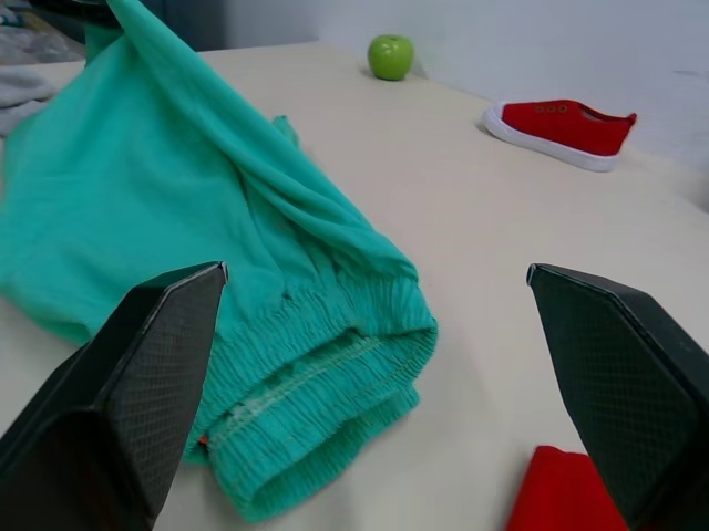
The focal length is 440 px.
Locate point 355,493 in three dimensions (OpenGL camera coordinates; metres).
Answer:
(0.000, -0.095, -0.177)

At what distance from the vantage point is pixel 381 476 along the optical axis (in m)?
0.184

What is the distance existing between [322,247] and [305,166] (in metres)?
0.045

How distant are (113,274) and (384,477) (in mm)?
157

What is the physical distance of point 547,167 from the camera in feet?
1.649

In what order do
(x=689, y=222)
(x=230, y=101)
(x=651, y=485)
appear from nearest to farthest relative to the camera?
(x=651, y=485), (x=230, y=101), (x=689, y=222)

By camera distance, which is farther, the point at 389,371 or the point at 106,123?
the point at 106,123

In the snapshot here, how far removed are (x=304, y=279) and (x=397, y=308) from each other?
0.048m

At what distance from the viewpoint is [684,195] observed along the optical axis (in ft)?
1.508

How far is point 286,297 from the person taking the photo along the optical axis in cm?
20.0

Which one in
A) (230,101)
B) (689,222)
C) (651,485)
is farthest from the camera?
(689,222)

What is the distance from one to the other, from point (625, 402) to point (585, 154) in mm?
515

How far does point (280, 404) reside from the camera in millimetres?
164

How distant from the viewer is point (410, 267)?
0.631 feet

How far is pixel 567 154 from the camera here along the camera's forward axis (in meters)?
0.515

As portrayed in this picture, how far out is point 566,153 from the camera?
20.29 inches

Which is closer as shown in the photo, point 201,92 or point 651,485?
point 651,485

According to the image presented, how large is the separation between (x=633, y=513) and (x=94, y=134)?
0.307m

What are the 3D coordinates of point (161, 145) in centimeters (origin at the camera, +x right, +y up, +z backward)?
(-11.5, 6.9, -25.5)

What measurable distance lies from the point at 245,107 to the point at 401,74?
21.15 inches

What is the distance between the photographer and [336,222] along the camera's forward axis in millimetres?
210

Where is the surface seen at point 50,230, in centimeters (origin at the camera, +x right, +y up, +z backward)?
(-16.0, 1.7, -22.6)
